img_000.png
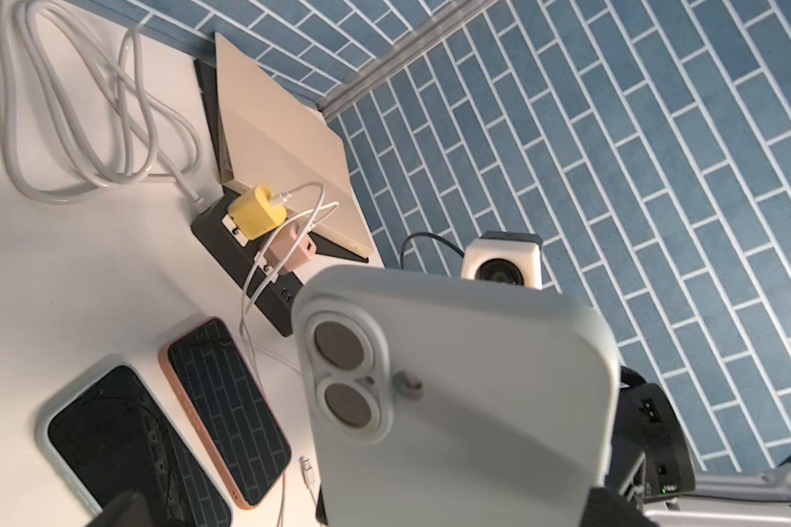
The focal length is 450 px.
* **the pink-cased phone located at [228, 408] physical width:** 6.2 cm
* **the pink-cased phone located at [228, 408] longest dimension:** 14.4 cm
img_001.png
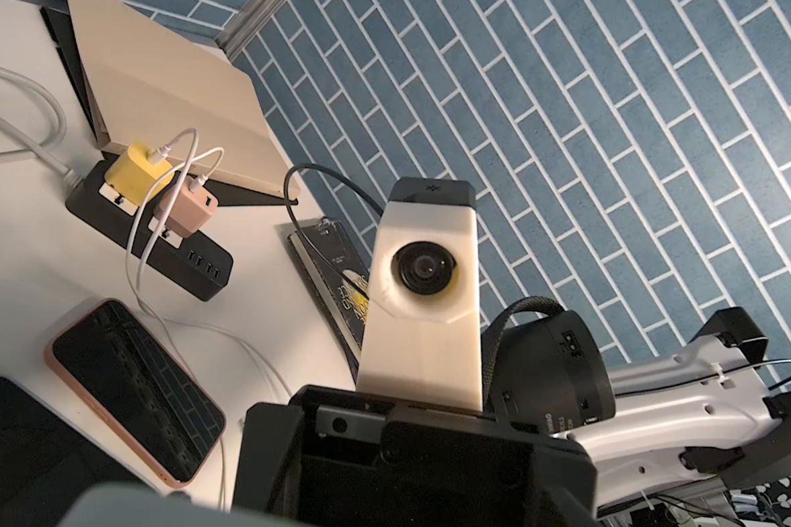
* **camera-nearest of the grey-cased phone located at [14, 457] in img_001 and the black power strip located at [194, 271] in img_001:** the grey-cased phone
